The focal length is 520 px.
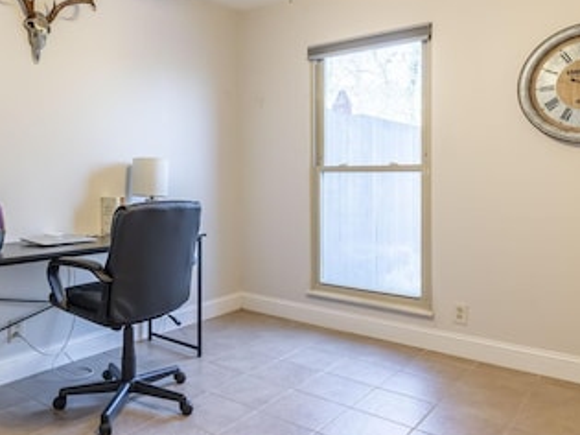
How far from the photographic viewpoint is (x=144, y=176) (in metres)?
3.14

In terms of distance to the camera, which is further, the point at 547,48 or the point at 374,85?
the point at 374,85

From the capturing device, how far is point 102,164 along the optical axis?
122 inches

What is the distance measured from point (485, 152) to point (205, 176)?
1.91 meters

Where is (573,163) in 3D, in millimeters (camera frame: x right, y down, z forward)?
(1479, -294, 2988)

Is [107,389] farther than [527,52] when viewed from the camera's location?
No

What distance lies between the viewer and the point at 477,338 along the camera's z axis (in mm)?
3315

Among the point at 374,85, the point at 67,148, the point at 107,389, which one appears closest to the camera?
the point at 107,389

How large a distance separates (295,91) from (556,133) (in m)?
1.75

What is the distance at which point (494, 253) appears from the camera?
325 cm

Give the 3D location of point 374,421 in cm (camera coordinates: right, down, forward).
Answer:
(37, 92, 245)

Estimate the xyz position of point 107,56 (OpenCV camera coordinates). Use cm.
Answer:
(-114, -100, 309)

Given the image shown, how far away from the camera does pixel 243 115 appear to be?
4.22 metres

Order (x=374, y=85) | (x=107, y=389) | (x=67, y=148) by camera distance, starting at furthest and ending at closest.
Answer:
(x=374, y=85) > (x=67, y=148) > (x=107, y=389)

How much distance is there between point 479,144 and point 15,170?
2657 mm

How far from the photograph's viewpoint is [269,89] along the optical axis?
160 inches

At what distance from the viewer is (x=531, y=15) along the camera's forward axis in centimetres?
304

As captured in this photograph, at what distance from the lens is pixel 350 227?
3833 millimetres

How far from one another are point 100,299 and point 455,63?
247 centimetres

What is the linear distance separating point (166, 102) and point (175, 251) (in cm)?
157

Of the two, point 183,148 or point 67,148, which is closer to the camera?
point 67,148

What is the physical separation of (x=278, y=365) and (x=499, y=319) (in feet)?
4.34

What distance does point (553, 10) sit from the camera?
298cm
